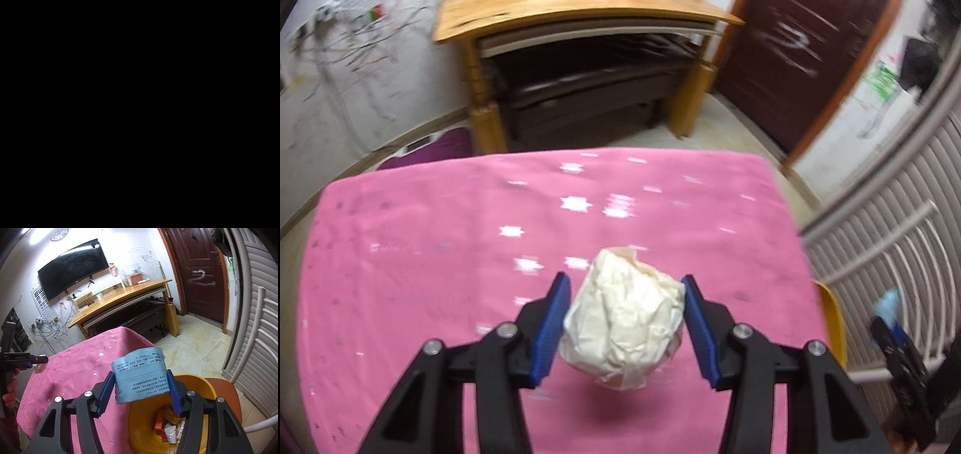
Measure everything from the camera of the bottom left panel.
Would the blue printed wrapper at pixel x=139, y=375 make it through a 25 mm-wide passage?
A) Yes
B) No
B
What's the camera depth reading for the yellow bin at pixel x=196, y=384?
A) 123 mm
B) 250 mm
B
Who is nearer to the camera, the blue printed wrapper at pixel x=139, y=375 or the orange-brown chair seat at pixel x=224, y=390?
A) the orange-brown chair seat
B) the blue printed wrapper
B
